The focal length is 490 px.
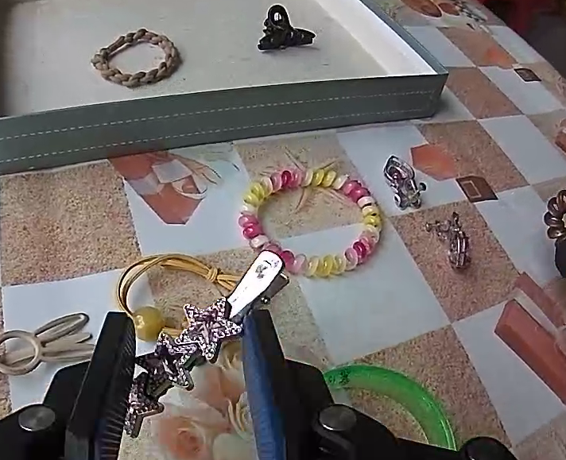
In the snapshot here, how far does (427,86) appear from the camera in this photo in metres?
0.300

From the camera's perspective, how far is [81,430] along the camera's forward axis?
0.231ft

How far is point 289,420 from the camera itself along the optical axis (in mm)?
80

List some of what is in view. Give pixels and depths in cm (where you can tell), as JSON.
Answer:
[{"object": "beige clip", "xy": [32, 348], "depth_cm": 16.7}, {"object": "green-grey tray", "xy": [207, 125], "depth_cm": 25.0}, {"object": "braided bracelet", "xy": [136, 58]}, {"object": "star-studded hair clip", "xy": [207, 336], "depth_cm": 12.8}, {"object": "pink-yellow bead bracelet", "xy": [311, 221]}, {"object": "yellow hair tie", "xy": [160, 284]}]

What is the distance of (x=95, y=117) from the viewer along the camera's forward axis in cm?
21.3

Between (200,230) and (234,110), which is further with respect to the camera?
(234,110)

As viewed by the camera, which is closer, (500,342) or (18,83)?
(500,342)

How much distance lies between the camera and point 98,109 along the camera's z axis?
0.691 ft

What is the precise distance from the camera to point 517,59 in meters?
0.428

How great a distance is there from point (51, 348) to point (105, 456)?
11.4 centimetres

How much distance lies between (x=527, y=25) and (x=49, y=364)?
2271mm

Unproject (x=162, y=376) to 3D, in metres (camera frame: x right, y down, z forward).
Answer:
(-0.030, 0.039, 0.122)

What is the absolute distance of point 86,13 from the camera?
0.328m

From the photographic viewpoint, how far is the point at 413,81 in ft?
0.954

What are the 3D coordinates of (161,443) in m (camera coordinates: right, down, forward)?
(-0.041, 0.078, 0.161)

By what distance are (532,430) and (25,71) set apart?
350 mm

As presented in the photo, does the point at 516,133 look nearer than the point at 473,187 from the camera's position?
No

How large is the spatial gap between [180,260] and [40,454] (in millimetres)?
143
